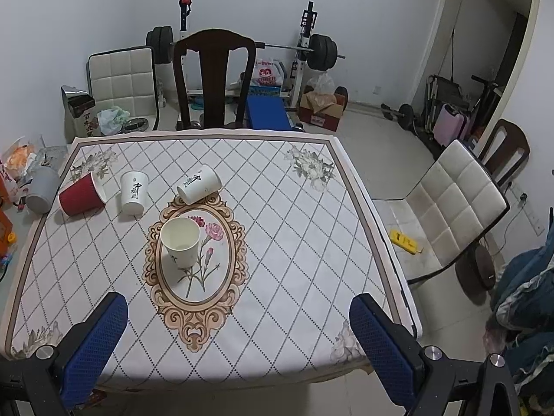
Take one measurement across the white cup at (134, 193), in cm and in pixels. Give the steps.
Physical span ≈ 10.6 cm
Endpoints: (134, 170), (134, 215)
Apparent span = 215 − 170 = 45 px
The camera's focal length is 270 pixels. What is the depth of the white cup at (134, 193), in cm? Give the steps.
Distance = focal length × physical span ÷ apparent span = 270 × 10.6 ÷ 45 = 63.6 cm
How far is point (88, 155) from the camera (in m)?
0.742
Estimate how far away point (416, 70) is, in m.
2.241
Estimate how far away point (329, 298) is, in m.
0.510
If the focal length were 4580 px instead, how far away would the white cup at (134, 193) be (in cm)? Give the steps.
Distance = focal length × physical span ÷ apparent span = 4580 × 10.6 ÷ 45 = 1078.8 cm
